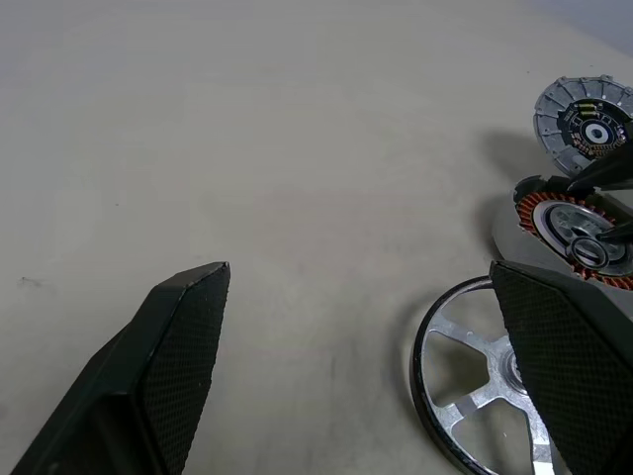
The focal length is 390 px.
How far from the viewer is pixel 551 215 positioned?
20.8 cm

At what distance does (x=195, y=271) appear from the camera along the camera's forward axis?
0.299 ft

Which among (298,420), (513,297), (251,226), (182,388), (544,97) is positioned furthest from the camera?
(544,97)

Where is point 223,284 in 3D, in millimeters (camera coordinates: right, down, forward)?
(-24, 11, 99)

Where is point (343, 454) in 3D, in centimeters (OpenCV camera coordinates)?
(0.9, 7.2, 13.0)

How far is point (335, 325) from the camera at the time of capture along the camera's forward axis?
162 mm

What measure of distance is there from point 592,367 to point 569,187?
19.3 cm

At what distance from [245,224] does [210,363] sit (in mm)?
111

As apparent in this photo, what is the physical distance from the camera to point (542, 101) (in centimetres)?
24.4

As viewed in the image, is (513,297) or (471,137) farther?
(471,137)

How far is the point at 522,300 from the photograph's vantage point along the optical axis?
87 millimetres

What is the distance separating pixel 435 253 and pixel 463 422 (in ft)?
0.278

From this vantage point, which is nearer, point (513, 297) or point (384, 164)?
point (513, 297)

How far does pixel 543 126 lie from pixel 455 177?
0.059 metres

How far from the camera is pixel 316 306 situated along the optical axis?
166 mm

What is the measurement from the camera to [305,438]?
130mm

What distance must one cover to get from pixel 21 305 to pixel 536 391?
0.550 feet

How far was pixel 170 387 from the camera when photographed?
0.217ft

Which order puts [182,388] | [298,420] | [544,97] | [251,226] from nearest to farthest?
[182,388] → [298,420] → [251,226] → [544,97]

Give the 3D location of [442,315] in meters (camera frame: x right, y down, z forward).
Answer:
(0.050, 0.031, 0.158)

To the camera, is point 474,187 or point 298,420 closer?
point 298,420

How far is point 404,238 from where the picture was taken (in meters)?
0.205
